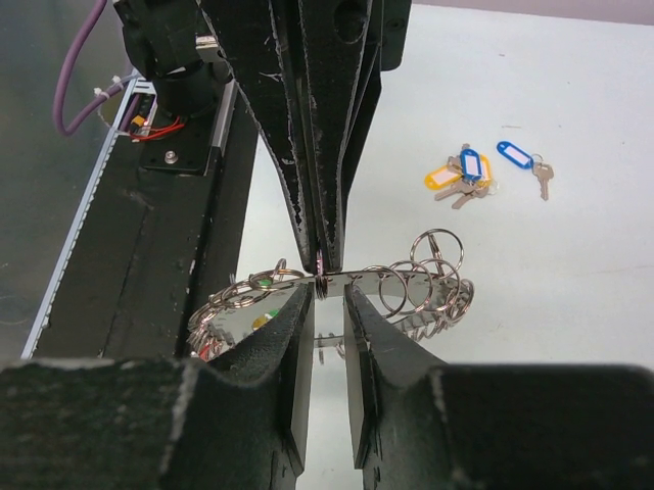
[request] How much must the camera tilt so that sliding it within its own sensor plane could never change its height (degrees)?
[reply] 28
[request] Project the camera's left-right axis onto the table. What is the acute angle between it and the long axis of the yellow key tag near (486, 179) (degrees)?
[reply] 73
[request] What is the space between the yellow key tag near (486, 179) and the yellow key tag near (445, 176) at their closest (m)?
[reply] 0.020
